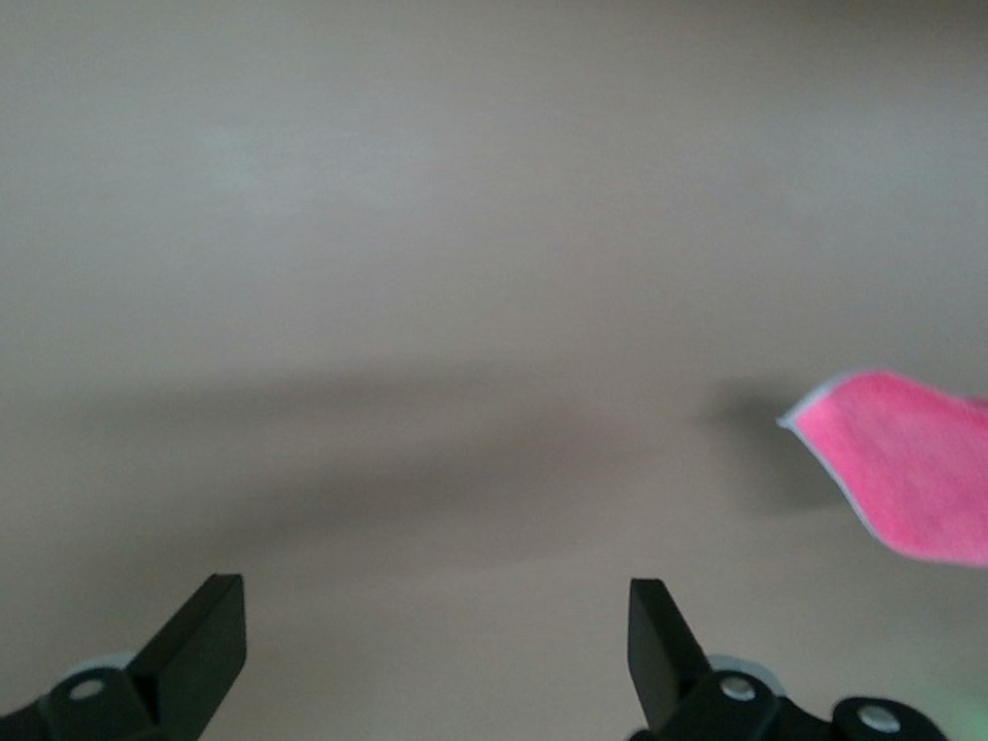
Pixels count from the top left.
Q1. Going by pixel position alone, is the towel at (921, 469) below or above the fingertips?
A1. The towel at (921, 469) appears above the fingertips in the photo.

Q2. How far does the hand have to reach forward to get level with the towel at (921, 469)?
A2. Roughly 27.5cm ahead of the tips.

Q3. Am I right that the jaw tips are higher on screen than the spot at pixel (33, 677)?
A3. Yes.

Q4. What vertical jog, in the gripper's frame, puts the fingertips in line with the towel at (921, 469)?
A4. The gripper should go 4.7cm down.

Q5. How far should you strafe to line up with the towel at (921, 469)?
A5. 31.1cm to the right, more or less.

